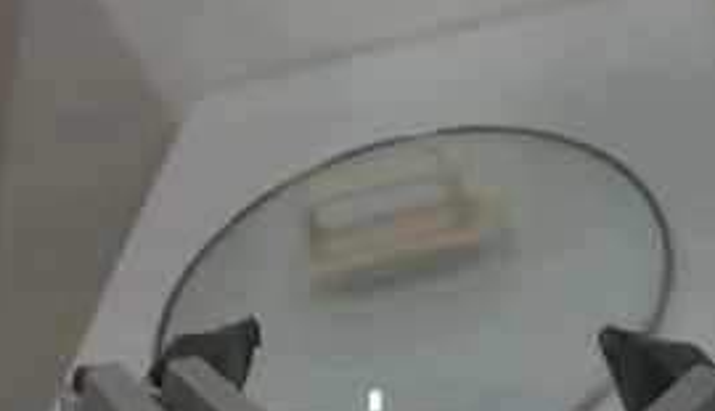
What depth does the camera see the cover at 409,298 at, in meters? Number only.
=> 0.468
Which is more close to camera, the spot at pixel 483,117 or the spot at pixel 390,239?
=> spot at pixel 390,239
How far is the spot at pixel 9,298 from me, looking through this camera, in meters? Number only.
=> 0.925
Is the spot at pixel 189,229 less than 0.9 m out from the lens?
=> Yes
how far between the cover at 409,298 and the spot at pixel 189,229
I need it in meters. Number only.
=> 0.191
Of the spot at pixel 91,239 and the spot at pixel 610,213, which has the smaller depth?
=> spot at pixel 610,213
